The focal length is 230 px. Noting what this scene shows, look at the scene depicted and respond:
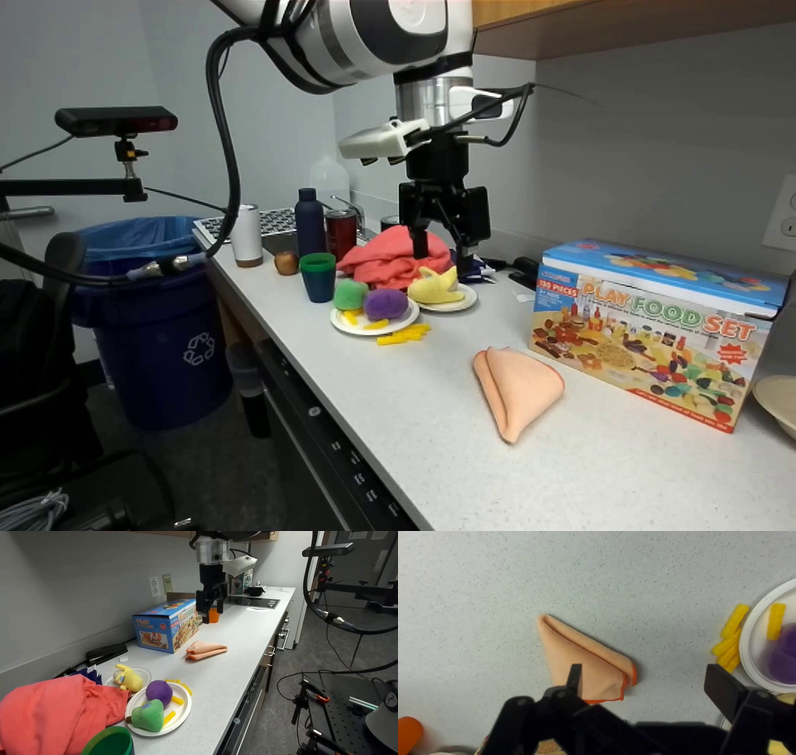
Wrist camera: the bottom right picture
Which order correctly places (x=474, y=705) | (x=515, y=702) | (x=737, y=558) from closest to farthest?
(x=515, y=702), (x=737, y=558), (x=474, y=705)

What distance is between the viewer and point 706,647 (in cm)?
35.5

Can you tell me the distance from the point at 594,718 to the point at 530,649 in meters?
0.312

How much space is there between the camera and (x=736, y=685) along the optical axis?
0.414 feet

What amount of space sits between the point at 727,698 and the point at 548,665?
302 millimetres

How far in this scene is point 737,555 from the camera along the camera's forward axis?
1.002ft

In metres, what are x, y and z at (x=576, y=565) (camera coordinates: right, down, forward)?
(-0.030, -0.112, 0.327)

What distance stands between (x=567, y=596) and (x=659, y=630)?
0.150 metres

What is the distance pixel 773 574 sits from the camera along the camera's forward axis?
0.310 meters

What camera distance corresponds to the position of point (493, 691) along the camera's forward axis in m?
0.418

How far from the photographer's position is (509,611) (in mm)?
360

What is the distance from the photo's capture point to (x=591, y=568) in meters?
0.326

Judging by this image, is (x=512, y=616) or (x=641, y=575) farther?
(x=512, y=616)

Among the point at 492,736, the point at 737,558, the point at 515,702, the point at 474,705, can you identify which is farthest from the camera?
the point at 474,705

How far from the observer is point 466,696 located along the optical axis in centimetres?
42.7

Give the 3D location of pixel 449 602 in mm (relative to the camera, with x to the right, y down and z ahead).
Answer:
(-236, -66, 363)

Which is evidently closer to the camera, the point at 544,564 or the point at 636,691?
the point at 544,564

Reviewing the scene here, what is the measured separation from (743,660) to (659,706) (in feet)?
0.496

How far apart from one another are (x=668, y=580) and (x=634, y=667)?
137 mm

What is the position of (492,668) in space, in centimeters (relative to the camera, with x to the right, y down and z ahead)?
(-18.4, 4.2, 40.0)

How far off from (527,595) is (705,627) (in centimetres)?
27.3

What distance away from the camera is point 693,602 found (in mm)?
332

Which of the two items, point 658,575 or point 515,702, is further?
point 658,575
